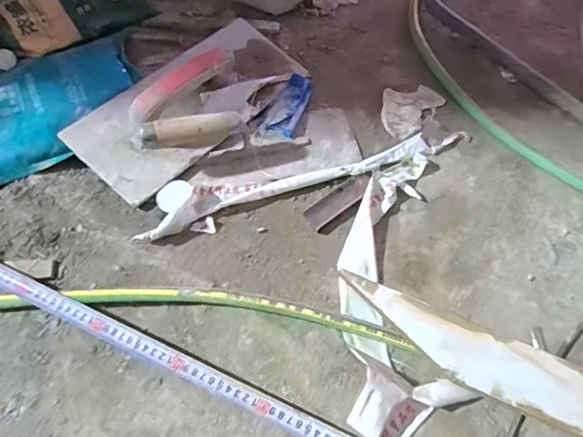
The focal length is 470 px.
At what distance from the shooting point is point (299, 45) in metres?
0.745

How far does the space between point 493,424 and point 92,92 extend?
0.645 metres

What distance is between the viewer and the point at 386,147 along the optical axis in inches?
25.61

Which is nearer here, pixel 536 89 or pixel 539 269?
pixel 539 269

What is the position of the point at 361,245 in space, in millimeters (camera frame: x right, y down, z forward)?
(87, 33, 572)

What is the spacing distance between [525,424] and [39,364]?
1.725 ft

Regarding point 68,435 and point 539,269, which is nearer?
point 68,435

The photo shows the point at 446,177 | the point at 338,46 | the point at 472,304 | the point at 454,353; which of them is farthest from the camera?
the point at 338,46

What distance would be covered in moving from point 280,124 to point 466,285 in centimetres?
33.4

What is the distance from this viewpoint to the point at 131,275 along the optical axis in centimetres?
55.8

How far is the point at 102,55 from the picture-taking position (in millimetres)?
683

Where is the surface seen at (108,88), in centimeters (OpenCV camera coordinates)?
(-25.2, -18.1, 66.9)

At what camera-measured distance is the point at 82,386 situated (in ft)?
1.691

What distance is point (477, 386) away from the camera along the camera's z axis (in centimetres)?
46.5

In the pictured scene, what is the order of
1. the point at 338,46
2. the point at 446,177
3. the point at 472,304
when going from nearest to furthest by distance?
the point at 472,304 → the point at 446,177 → the point at 338,46

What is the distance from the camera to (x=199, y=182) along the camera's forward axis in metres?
0.626

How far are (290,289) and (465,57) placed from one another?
470mm

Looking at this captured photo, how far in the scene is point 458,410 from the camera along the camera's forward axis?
0.478 metres

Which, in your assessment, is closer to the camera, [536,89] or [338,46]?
[536,89]

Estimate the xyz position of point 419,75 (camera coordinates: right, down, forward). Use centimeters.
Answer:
(19.9, -22.1, 71.1)

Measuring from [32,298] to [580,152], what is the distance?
2.373 ft

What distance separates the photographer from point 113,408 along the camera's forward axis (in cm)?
49.8

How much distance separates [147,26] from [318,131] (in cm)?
31.7
